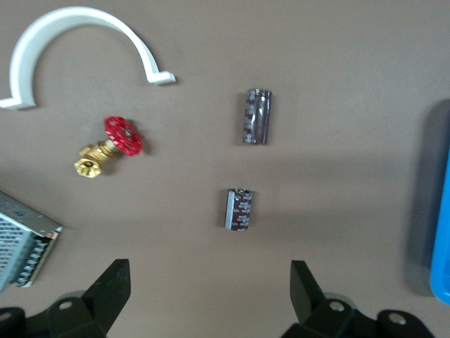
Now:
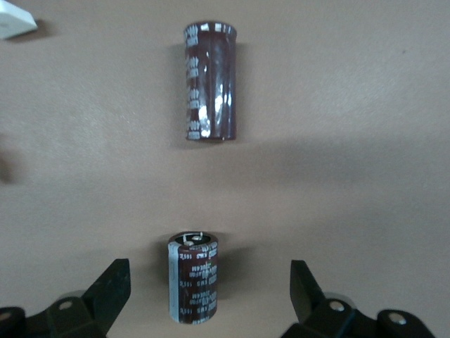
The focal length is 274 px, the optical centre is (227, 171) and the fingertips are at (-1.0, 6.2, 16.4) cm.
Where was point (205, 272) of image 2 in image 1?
[246, 206]
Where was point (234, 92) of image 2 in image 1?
[268, 122]
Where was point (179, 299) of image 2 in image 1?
[232, 218]
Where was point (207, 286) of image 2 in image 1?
[246, 213]
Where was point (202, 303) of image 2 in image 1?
[242, 221]
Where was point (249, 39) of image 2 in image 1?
[279, 93]
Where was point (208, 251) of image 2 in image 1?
[248, 196]
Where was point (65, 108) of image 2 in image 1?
[182, 119]
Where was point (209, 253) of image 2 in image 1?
[249, 197]
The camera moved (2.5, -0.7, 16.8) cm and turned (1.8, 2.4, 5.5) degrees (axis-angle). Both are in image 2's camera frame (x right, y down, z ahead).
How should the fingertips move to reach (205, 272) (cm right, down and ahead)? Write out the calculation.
Same point in image 1: (246, 206)
Lens distortion: small
With the camera's turn undone = (246, 206) rotated by (-1.8, -2.4, -5.5) degrees = (238, 213)
Shift in y = 213 - 272 = -59 px
Pixels from centre = 213 - 171 = 42 px
Depth = (focal length * move down - pixels from centre * move ahead) / shift = (274 * (-0.7) - 42 * 16.8) / (-59) = (-191.8 - 705.6) / (-59) = -897.4 / (-59) = 15.2 cm
Right of the camera = (x - centre x) * depth / focal length = (205 - 227) * 15.2 / 274 = -1.2 cm
Down from the camera = (y - centre y) * depth / focal length = (272 - 171) * 15.2 / 274 = 5.6 cm
From the fingertips = (right, down, depth) - fingertips = (-1.2, 5.6, 15.2) - (-1.0, 6.2, 16.4) = (-0.2, -0.6, -1.2) cm
Is that point where the fingertips would close? yes
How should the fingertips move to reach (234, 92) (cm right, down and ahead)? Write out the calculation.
Same point in image 1: (268, 122)
Lens distortion: small
With the camera's turn undone = (268, 122) rotated by (-1.8, -2.4, -5.5) degrees = (252, 128)
Shift in y = 128 - 92 = 36 px
Pixels from centre = 128 - 171 = -43 px
Depth = (focal length * move down - pixels from centre * move ahead) / shift = (274 * (-0.7) - (-43) * 16.8) / 36 = (-191.8 - (-722.4)) / 36 = 530.6 / 36 = 14.7 cm
Right of the camera = (x - centre x) * depth / focal length = (234 - 227) * 14.7 / 274 = 0.4 cm
Down from the camera = (y - centre y) * depth / focal length = (92 - 171) * 14.7 / 274 = -4.2 cm
From the fingertips = (right, down, depth) - fingertips = (0.4, -4.2, 14.7) - (-1.0, 6.2, 16.4) = (1.4, -10.4, -1.7) cm
Is that point where the fingertips would close? no
